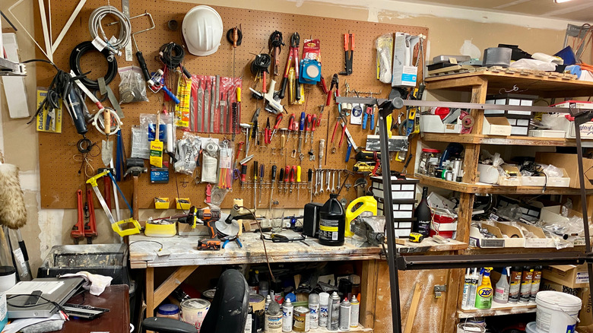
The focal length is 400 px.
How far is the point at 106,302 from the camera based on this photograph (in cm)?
168

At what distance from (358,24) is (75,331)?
7.77 feet

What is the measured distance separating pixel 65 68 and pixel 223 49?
938 millimetres

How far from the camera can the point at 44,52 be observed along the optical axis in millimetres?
2299

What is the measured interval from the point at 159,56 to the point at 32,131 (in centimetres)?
86

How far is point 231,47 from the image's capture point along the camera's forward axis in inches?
101

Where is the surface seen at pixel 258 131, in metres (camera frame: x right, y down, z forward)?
(-0.25, -0.23, 2.66)

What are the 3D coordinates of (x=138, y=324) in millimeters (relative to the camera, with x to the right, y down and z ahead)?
(-873, 873, 2221)

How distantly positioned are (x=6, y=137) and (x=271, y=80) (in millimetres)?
1597

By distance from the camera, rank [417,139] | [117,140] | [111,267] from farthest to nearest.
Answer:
[417,139] → [117,140] → [111,267]

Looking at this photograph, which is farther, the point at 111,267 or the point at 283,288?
the point at 283,288

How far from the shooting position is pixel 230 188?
8.73 feet

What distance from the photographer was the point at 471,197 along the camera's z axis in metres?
2.56

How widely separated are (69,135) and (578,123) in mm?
2876

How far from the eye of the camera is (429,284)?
252cm

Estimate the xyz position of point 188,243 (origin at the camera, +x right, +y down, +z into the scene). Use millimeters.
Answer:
(-619, 441, 2293)

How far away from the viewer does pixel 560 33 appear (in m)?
3.16

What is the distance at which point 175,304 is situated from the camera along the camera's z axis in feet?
7.59

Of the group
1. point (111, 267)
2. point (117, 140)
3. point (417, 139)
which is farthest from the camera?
point (417, 139)

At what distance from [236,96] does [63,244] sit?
142 cm

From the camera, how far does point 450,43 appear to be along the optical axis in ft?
9.68
